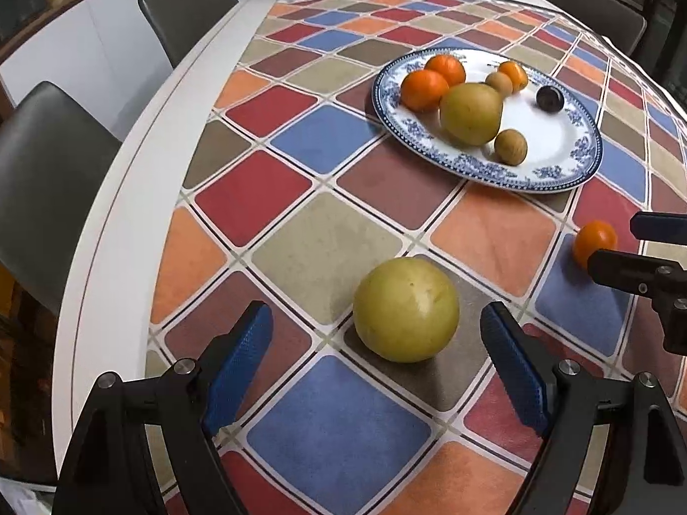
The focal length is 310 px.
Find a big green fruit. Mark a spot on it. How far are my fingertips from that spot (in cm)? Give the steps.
Where the fingertips would meet: pixel (376, 303), depth ≈ 13.1 cm
Big green fruit: pixel (406, 311), depth ≈ 11.9 cm
Ahead = object depth − fingertip depth = 11.9 − 13.1 = -1.2 cm
Right of the fingertips ≈ 1.2 cm
Down from the fingertips ≈ 0.0 cm
Distance = √(ahead² + right² + down²) = √((-1.2)² + 1.2² + 0.0²) = 1.7 cm
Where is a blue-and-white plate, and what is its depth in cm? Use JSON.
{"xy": [564, 142], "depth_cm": 23.1}
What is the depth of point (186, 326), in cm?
14.8
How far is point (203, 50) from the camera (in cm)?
37.7
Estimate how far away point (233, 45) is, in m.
0.370
